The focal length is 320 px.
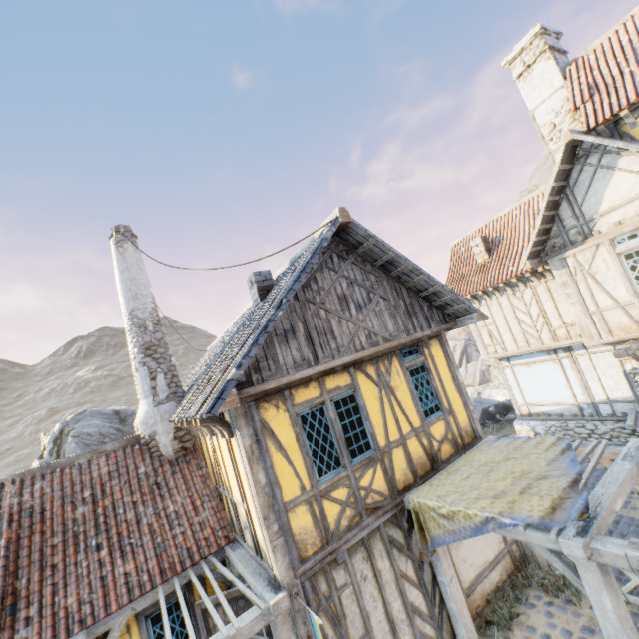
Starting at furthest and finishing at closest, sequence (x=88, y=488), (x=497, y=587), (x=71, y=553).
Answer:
(x=88, y=488), (x=497, y=587), (x=71, y=553)

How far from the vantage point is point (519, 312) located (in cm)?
1277

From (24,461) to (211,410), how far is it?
60.7 metres

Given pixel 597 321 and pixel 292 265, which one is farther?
pixel 597 321

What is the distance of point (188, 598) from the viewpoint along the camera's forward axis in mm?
6746

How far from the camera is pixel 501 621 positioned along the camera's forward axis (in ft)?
20.4

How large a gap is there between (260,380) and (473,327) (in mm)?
12376

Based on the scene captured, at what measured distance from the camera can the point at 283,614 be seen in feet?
16.0

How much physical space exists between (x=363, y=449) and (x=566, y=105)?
43.4ft

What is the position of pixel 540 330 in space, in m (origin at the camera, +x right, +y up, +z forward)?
(8.45, -0.44, 12.21)

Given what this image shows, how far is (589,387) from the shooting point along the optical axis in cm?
1175

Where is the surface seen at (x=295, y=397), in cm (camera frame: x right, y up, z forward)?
(-45, -146, 594)

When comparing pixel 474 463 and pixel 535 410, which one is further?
pixel 535 410

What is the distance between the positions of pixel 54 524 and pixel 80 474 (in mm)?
1092

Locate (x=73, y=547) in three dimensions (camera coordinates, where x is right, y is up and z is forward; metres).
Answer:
(-5.14, -4.76, 6.67)

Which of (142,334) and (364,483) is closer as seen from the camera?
(364,483)

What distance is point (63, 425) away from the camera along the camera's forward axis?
14086 millimetres

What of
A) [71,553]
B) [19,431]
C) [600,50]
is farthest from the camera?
[19,431]

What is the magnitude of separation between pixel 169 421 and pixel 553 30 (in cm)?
1813

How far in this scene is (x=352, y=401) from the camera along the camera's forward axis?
6.53 m

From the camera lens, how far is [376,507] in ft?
20.1

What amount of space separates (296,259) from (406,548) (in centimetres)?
667

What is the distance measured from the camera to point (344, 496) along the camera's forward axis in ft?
19.2
